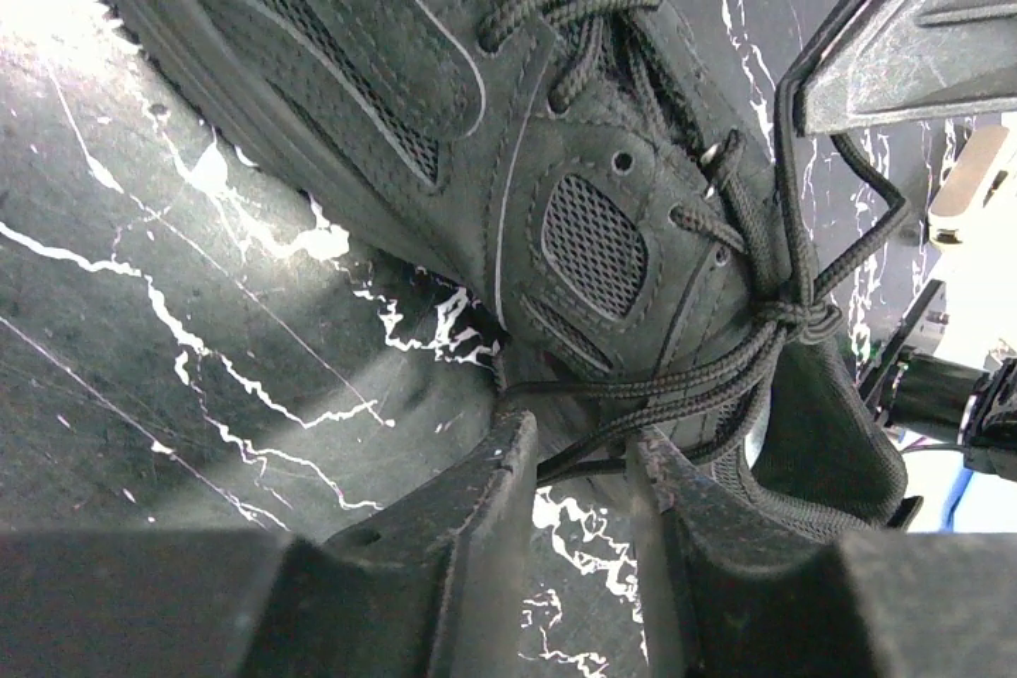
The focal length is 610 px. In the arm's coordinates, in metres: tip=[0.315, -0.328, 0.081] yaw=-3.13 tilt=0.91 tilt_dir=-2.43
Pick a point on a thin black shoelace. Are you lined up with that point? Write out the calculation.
Thin black shoelace: pixel (795, 317)
Where the gripper would land if lowered vertically: (439, 353)
Offset right in the image ≈ 0.023 m
Offset up in the image ≈ 0.030 m
Image right, in the arm's axes = (cos(yaw), sin(yaw)) = (cos(-3.13), sin(-3.13)) = (-1.000, -0.012)
Image up, in the arm's axes = (-sin(yaw), cos(yaw)) = (0.012, -1.000)
Move = offset right × image right + offset up × image up = 0.023 × (-1.000, -0.012) + 0.030 × (0.012, -1.000) = (-0.023, -0.030) m
New position = tip + move = (0.315, -0.328) + (-0.023, -0.030) = (0.292, -0.358) m
Length of the move = √((-0.023)² + (-0.030)²) = 0.038 m
Lined up (within 0.02 m)? 0.038 ≥ 0.02, so no
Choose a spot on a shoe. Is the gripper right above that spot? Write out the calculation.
Shoe: pixel (509, 134)
Where the gripper would land if lowered vertically: (439, 353)
Offset right in the image ≈ -0.021 m (measured in the arm's xy plane; from this camera angle, the point appears right of the landing spot)
Offset up in the image ≈ 0.065 m
Image right, in the arm's axes = (cos(yaw), sin(yaw)) = (cos(-3.13), sin(-3.13)) = (-1.000, -0.012)
Image up, in the arm's axes = (-sin(yaw), cos(yaw)) = (0.012, -1.000)
Move = offset right × image right + offset up × image up = -0.021 × (-1.000, -0.012) + 0.065 × (0.012, -1.000) = (0.022, -0.065) m
New position = tip + move = (0.315, -0.328) + (0.022, -0.065) = (0.337, -0.393) m
Length of the move = √(0.022² + (-0.065)²) = 0.069 m
Lined up (within 0.02 m)? 0.069 ≥ 0.02, so no
